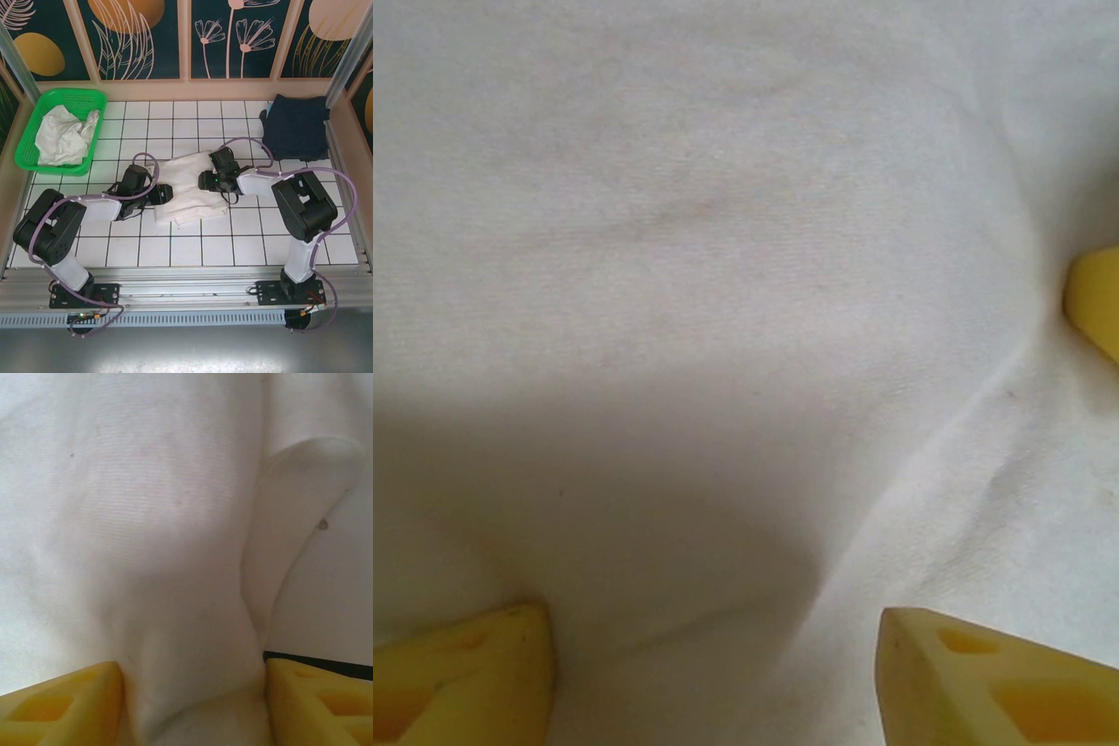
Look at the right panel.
Operator: Distance of the white t-shirt at pixel column 671, row 267 from the lens?
Robot: Around 110 mm.
Operator: How far does point column 573, row 430 lie from the point of view of this shot?
Robot: Around 100 mm.
Operator: Report the depth value at point column 1065, row 694.
Robot: Around 72 mm.
Operator: Do you think point column 606, row 598 or point column 925, row 492 is closer to the camera?
Robot: Point column 606, row 598.
Operator: Of point column 805, row 715 and point column 1050, row 445, which lies nearer to the camera?
Robot: Point column 805, row 715.
Operator: Does point column 1088, row 429 fall at a range of less than 290 mm from the camera? Yes or no?
Robot: Yes.
